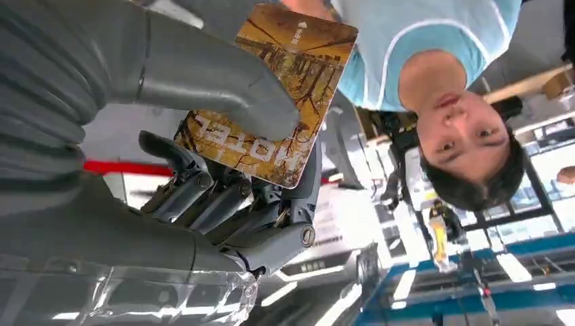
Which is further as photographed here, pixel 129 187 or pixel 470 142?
pixel 129 187

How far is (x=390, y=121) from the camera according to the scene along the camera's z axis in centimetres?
192.7

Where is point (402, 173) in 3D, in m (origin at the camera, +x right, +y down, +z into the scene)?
(0.742, 0.053, 1.897)

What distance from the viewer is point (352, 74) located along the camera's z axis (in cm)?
69.3

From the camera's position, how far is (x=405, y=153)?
1882mm

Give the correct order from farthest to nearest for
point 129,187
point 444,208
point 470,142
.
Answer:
point 444,208 > point 129,187 > point 470,142

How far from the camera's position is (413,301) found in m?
3.938

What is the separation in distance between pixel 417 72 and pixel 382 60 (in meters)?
0.082

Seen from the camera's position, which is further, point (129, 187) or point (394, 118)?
point (394, 118)

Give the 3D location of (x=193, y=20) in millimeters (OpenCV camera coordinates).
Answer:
(-516, -792, 1597)

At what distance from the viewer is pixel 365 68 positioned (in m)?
0.684

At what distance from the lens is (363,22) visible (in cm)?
66.7

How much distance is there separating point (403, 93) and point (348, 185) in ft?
8.928

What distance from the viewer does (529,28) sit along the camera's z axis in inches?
73.95

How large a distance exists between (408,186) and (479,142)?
4.658 ft

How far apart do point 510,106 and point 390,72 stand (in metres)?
2.111

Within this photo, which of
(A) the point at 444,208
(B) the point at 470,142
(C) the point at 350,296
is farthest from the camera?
(C) the point at 350,296

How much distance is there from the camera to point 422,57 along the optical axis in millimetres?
616

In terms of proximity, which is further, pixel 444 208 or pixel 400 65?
pixel 444 208

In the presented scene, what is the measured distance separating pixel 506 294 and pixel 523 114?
2.407 meters

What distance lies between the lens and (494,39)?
1.929 feet

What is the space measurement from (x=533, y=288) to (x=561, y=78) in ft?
8.694

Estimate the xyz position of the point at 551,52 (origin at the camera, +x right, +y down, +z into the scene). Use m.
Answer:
(1.762, -0.753, 1.943)
